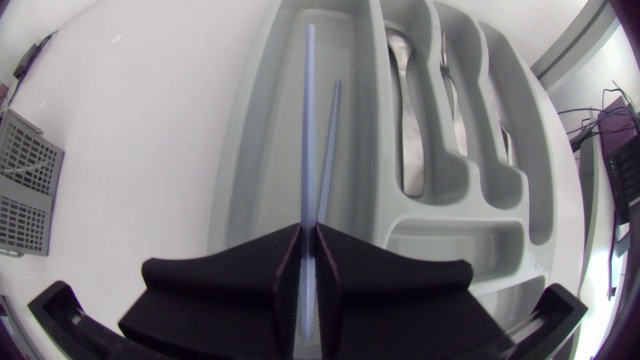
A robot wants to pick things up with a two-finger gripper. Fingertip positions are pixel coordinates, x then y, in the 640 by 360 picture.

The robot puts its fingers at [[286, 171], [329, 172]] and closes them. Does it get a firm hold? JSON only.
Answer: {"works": true}

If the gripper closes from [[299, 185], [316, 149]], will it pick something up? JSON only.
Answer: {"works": false, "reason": "finger_hits_object"}

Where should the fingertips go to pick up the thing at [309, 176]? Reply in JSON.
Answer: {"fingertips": [[284, 166], [330, 166]]}

